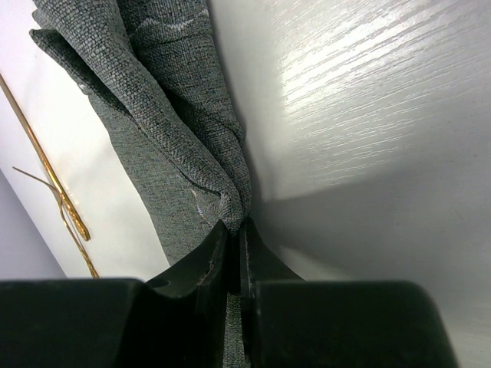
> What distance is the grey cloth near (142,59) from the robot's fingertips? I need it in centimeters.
8.5 centimeters.
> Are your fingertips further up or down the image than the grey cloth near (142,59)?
Down.
